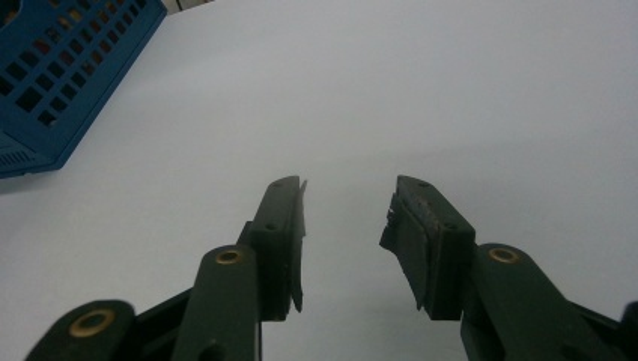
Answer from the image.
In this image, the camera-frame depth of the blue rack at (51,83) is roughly 28.4 cm.
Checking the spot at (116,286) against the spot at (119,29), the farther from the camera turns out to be the spot at (119,29).
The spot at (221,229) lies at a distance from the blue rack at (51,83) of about 23.2 cm.
